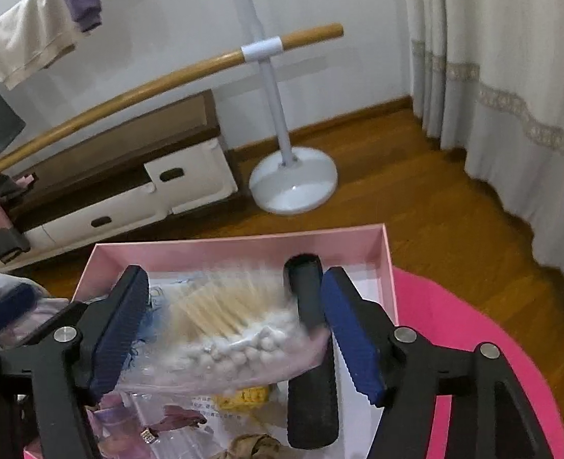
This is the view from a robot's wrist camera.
Work out how far the surface at (212, 148) is from the camera's viewpoint. No need to be exact.
Answer: 1.10 metres.
Q: distance between the surface at (246, 174) and the pink box at (236, 243)? No need to be exact.
Answer: 1.30 metres.
What's the distance from my viewpoint to the pink box at (236, 243)? No need to be exact.
Answer: 0.27 metres.
How far into the scene is the surface at (388, 288), counting from the camera? No need to be exact.
Answer: 0.23 metres.
Range to the surface at (309, 129)? No need to be exact.
Answer: 1.59 metres.
